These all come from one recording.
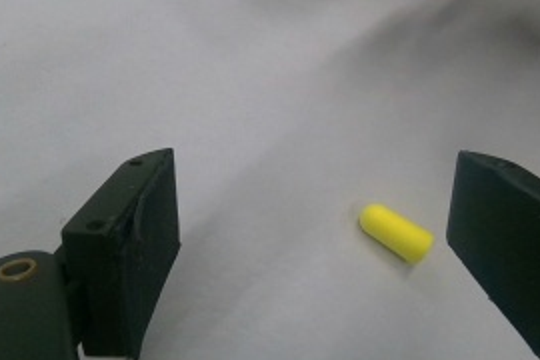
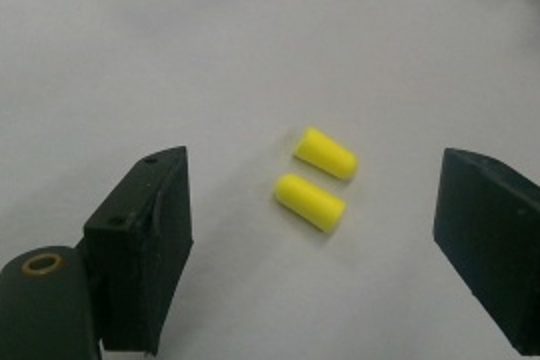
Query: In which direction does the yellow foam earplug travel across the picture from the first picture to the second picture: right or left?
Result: Left
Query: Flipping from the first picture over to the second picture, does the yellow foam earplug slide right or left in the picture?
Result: Left
